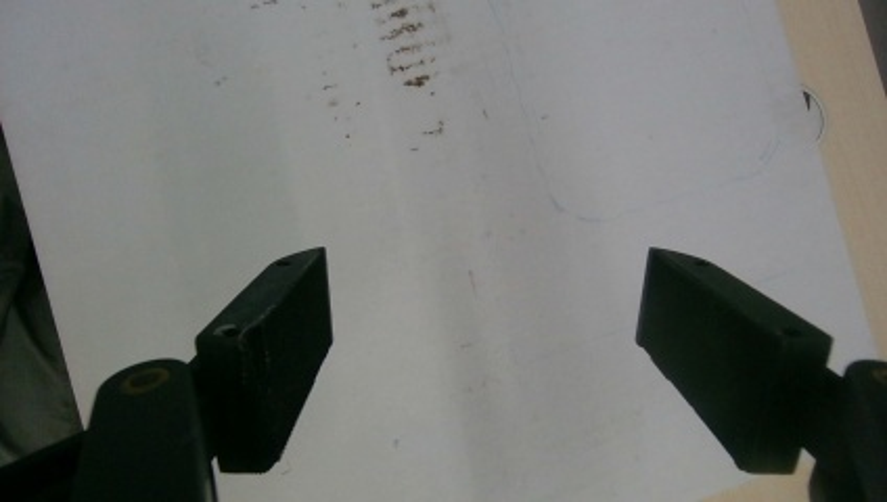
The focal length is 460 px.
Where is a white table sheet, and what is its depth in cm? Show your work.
Pixel: (471, 157)
Edges: (38, 250), (846, 250)
Apparent span = 846 - 38 = 808 px
True span ~ 51.9 cm
Distance = focal length * true span / apparent span = 460 * 51.9 / 808 = 29.5 cm
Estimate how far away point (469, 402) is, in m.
0.282
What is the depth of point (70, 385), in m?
0.358
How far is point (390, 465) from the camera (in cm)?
27.4
